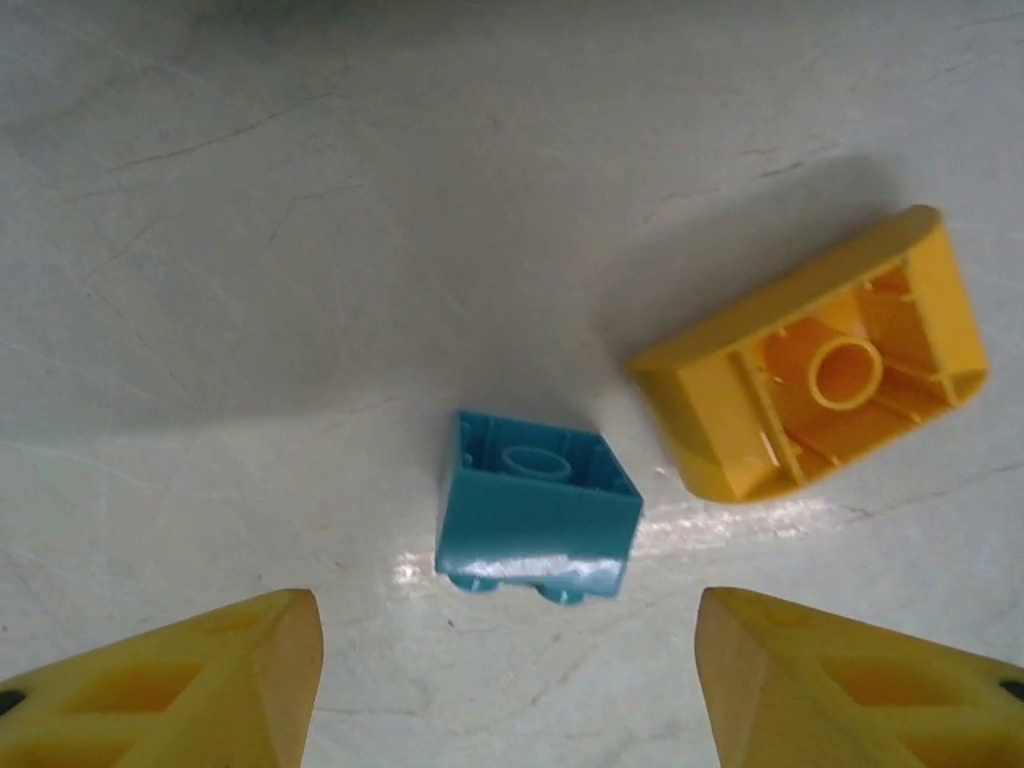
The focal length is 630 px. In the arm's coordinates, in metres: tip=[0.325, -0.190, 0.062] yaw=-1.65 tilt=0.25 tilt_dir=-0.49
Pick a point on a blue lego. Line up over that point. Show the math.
Blue lego: at (541, 508)
Where the gripper would land: (500, 583)
Error right in the picture ≈ 0.007 m
Error up in the picture ≈ 0.014 m
Picture right, in the arm's axes = (cos(yaw), sin(yaw)) = (cos(-1.65), sin(-1.65)) = (-0.079, -0.997)
Picture up, in the arm's axes = (-sin(yaw), cos(yaw)) = (0.997, -0.079)
Move = error right · picture right + error up · picture up = 0.007 · (-0.079, -0.997) + 0.014 · (0.997, -0.079) = (0.013, -0.008) m
New position = tip + move = (0.325, -0.190) + (0.013, -0.008) = (0.338, -0.198) m
Length of the move = √(0.013² + (-0.008)²) = 0.015 m
Already lined up (within 0.02 m)? 0.015 < 0.02, so yes
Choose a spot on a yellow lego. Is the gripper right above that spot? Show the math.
Yellow lego: at (858, 348)
Where the gripper would land: (500, 583)
Error right in the picture ≈ 0.064 m
Error up in the picture ≈ 0.036 m
Picture right, in the arm's axes = (cos(yaw), sin(yaw)) = (cos(-1.65), sin(-1.65)) = (-0.079, -0.997)
Picture up, in the arm's axes = (-sin(yaw), cos(yaw)) = (0.997, -0.079)
Move = error right · picture right + error up · picture up = 0.064 · (-0.079, -0.997) + 0.036 · (0.997, -0.079) = (0.031, -0.067) m
New position = tip + move = (0.325, -0.190) + (0.031, -0.067) = (0.356, -0.257) m
Length of the move = √(0.031² + (-0.067)²) = 0.074 m
Lined up (within 0.02 m)? 0.074 ≥ 0.02, so no
